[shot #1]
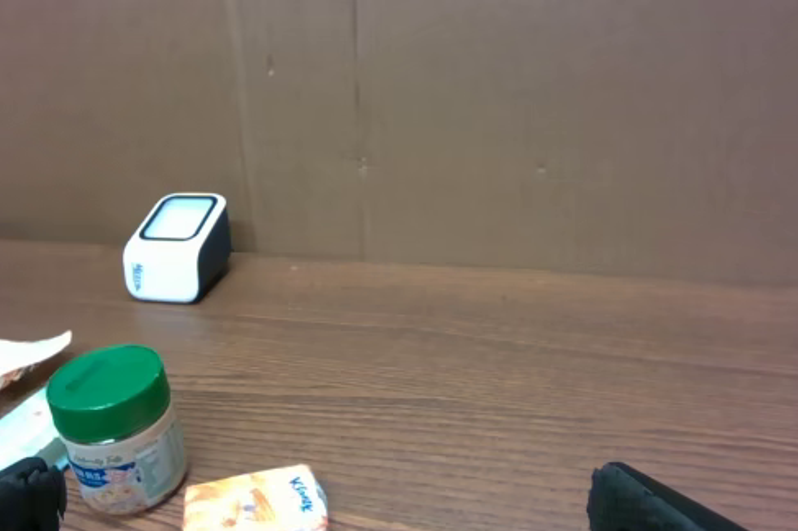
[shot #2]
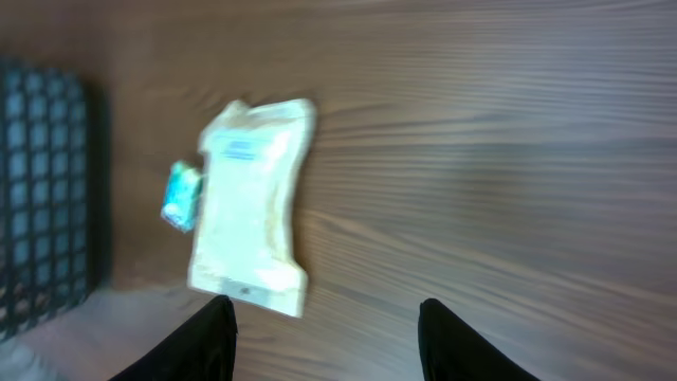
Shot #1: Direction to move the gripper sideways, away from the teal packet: right.
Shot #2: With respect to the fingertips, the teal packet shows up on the left side of the frame.
